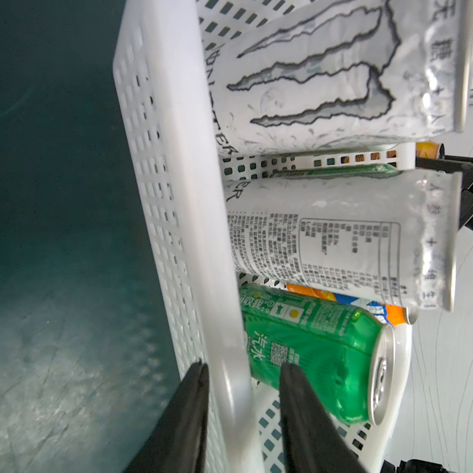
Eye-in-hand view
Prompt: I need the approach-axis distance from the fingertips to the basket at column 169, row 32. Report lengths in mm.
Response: The approach-axis offset between the TCP and the basket is 7 mm.

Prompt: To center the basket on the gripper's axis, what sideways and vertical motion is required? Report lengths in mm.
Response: The end effector points straight at the basket after shifting 17 mm to the left and 98 mm up.

